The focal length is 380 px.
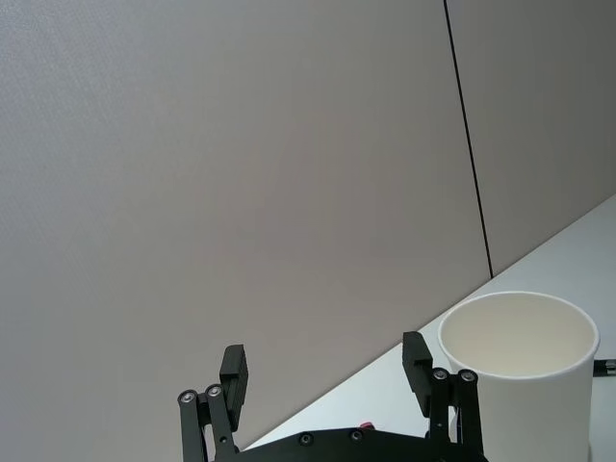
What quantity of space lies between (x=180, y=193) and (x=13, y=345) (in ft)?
0.498

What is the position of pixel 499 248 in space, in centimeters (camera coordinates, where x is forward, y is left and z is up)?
(49.6, -24.9, -3.1)

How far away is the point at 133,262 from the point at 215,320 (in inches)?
3.29

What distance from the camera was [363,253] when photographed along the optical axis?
0.388 m

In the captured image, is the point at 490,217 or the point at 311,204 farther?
the point at 490,217

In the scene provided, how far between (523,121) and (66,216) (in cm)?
51.4

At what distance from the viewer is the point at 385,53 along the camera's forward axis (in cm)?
37.2

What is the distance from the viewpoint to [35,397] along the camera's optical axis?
0.266 meters

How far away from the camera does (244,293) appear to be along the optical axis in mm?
333

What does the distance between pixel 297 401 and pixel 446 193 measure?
276 millimetres

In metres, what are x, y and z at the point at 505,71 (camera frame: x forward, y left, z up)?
(0.459, -0.239, 0.187)

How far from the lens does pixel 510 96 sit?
46.8 centimetres

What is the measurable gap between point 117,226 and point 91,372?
0.367ft

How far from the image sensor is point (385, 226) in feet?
1.306

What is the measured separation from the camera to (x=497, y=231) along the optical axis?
1.604 feet

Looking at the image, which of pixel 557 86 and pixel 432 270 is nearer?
pixel 432 270

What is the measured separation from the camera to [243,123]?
314 mm

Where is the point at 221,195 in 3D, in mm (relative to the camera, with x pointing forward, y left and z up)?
(312, 72, 24)

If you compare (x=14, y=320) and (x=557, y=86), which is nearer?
(x=14, y=320)

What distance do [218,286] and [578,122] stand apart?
1.842 feet

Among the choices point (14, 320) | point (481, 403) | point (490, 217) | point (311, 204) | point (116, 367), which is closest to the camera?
point (481, 403)

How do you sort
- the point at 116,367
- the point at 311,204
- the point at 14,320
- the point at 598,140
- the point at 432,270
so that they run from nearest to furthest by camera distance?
the point at 14,320
the point at 116,367
the point at 311,204
the point at 432,270
the point at 598,140

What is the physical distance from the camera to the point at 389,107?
1.252ft
